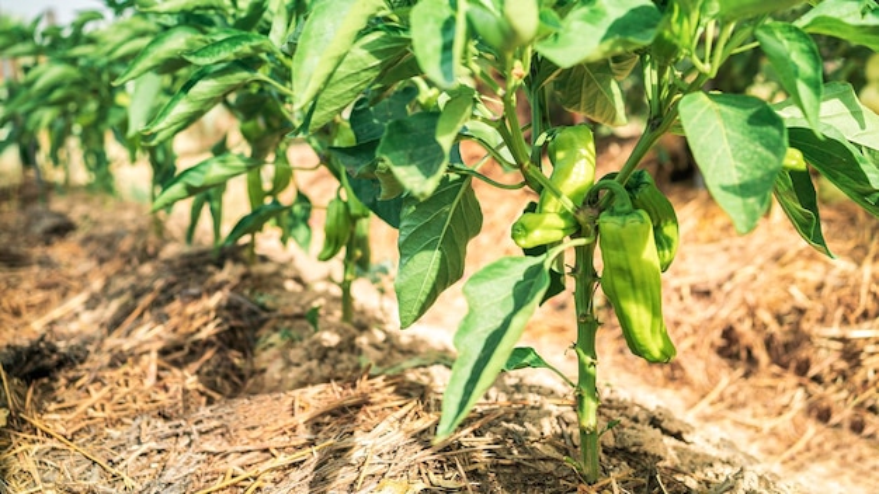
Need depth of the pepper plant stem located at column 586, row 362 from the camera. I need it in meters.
around 0.682 m
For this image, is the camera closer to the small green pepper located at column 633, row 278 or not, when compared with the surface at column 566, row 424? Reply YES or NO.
YES
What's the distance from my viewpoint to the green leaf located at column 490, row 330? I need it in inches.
around 22.7 in
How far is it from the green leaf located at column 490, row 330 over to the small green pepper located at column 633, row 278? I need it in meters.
around 0.105 m
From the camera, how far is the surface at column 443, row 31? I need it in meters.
around 0.554 m
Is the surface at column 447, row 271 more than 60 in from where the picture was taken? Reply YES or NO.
NO
